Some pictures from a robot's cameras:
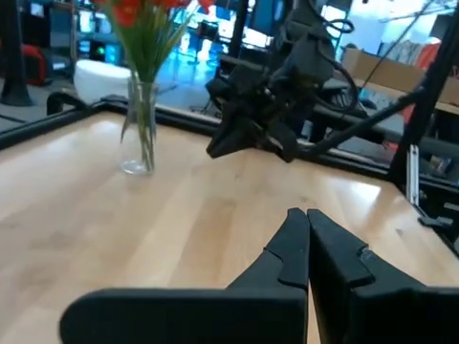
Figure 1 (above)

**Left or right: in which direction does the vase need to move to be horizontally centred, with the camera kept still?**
Right

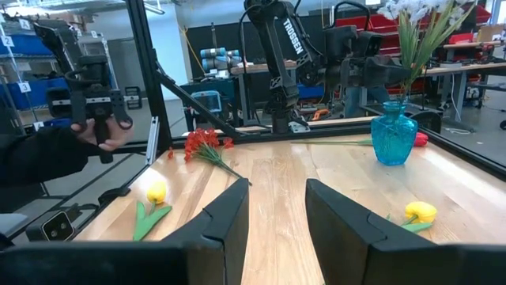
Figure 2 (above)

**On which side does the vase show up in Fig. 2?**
Right

